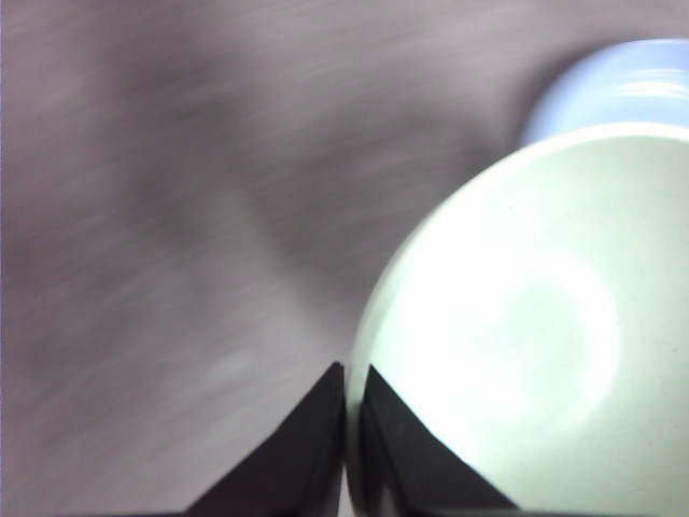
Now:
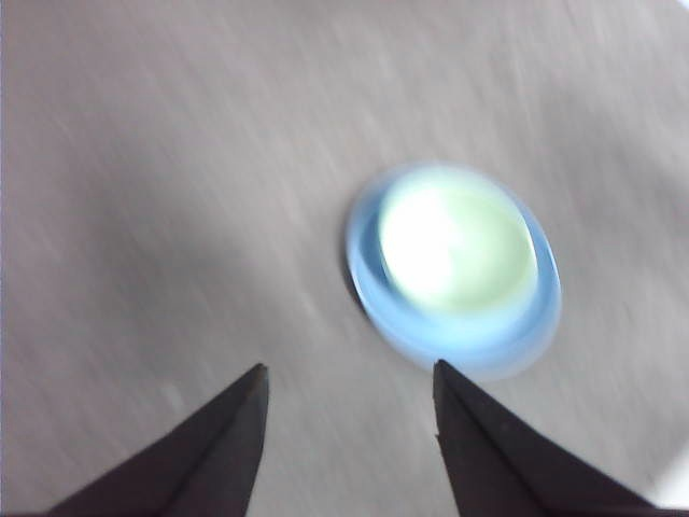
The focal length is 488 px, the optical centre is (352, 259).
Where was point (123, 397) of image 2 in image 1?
[167, 351]
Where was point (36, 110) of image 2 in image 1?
out of view
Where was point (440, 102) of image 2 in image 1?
out of view
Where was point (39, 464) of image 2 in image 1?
[38, 435]
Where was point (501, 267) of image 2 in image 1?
out of view
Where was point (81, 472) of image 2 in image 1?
[99, 454]
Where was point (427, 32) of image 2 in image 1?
out of view
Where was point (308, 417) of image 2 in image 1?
hidden
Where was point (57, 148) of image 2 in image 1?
out of view
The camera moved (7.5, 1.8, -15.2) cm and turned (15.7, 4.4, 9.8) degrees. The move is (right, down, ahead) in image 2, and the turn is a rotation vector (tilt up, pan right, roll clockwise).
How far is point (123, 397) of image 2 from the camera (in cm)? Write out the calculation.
In image 1: (167, 351)
Lens distortion: small
With the camera's turn undone = (167, 351) rotated by (-15.7, -4.4, -9.8) degrees = (133, 546)
Parallax in y = 546 - 397 = 149 px
Pixels from centre = 546 - 259 = 287 px
Depth = (focal length * move down - pixels from centre * move ahead) / parallax = (488 * 1.8 - 287 * (-15.2)) / 149 = (878.4 - (-4362.4)) / 149 = 5240.8 / 149 = 35.2 cm
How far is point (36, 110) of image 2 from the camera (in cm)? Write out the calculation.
In image 1: out of view, so can't triangulate
Depth ≈ 43.2 cm
